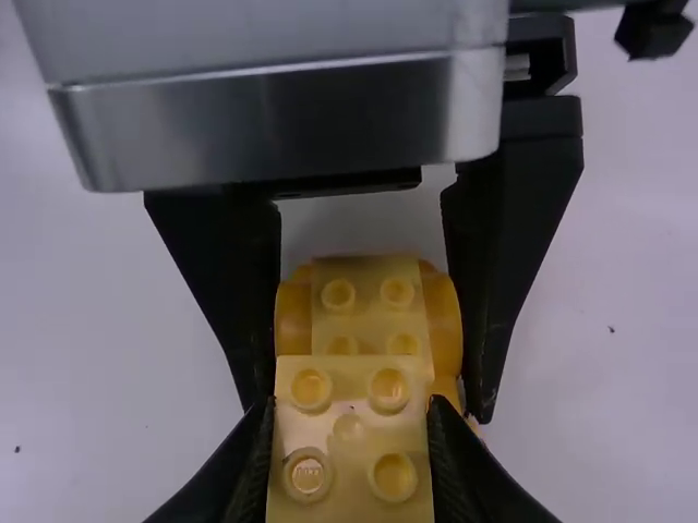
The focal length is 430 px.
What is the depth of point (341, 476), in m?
0.07
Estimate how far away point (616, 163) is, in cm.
19.4
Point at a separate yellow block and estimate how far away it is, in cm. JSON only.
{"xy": [360, 436], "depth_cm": 7.4}
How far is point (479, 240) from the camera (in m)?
0.11
